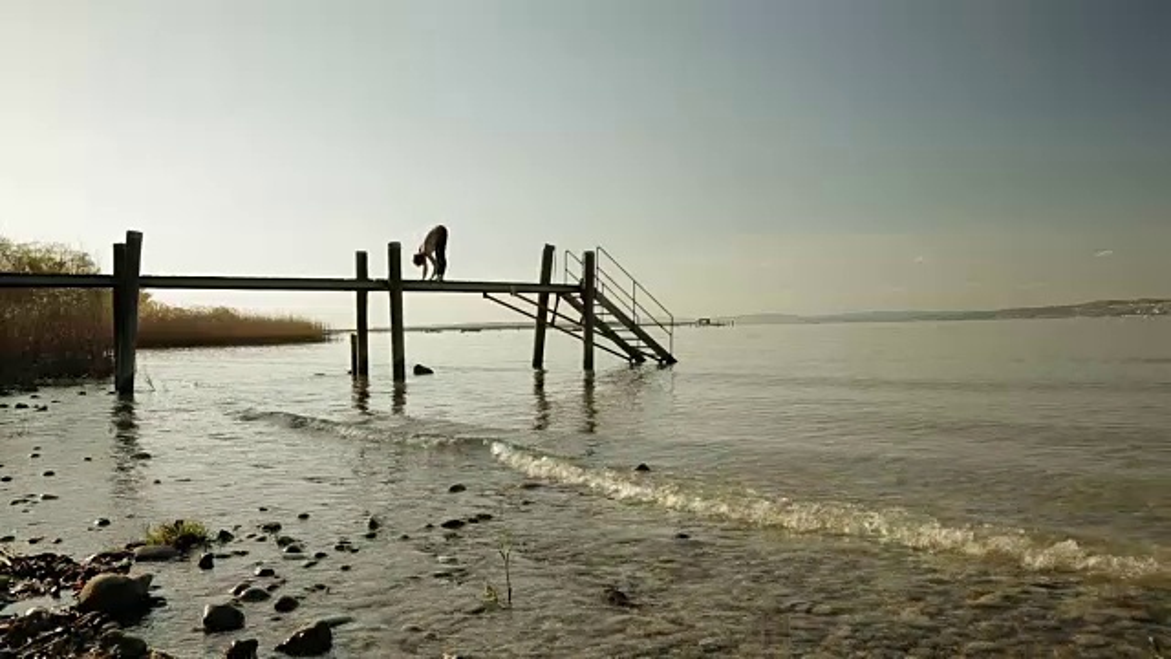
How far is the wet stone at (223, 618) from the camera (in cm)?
458.6
